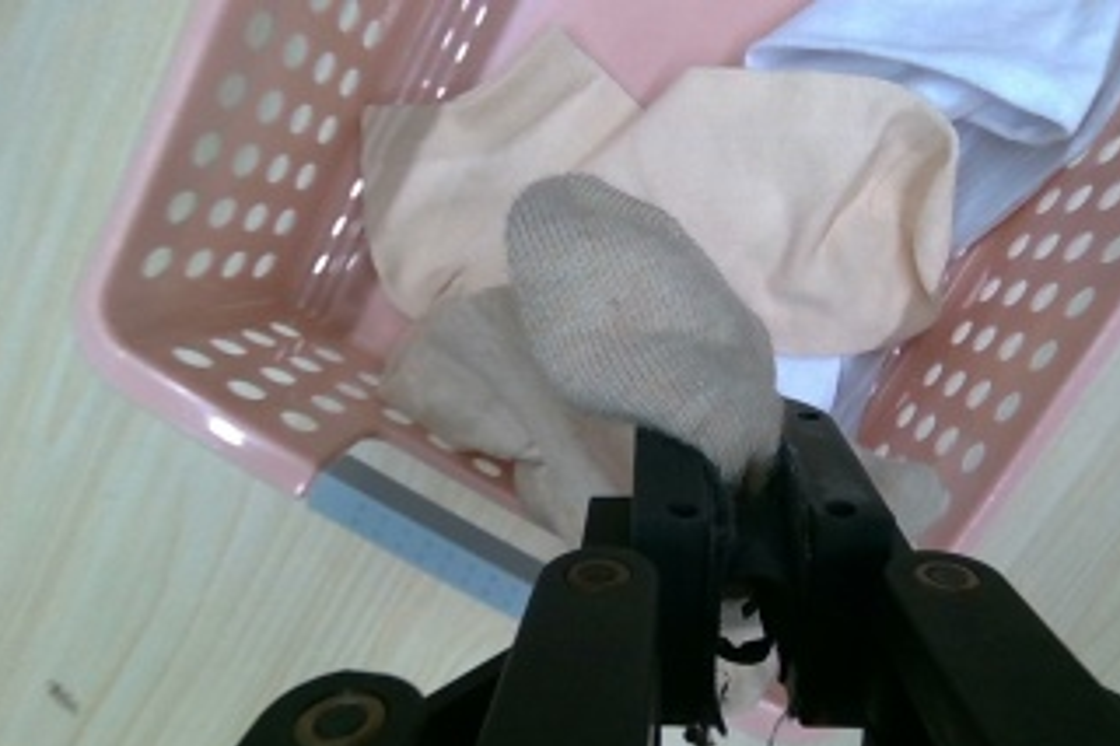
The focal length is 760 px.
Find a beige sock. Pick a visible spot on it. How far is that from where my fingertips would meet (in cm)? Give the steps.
Where the fingertips would meet: pixel (726, 471), depth ~ 11.4 cm
Beige sock: pixel (456, 152), depth ~ 23.4 cm
Forward = object depth - fingertip depth = 23.4 - 11.4 = 12.0 cm
Right of the fingertips ~ -7.3 cm
Down from the fingertips ~ -9.0 cm
Total distance = sqrt(forward**2 + right**2 + down**2) = sqrt(12.0**2 + (-7.3)**2 + (-9.0)**2) = 16.7 cm
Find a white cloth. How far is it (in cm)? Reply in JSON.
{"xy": [1023, 64], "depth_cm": 20.2}
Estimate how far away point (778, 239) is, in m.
0.225
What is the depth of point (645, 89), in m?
0.237
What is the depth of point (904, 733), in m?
0.072
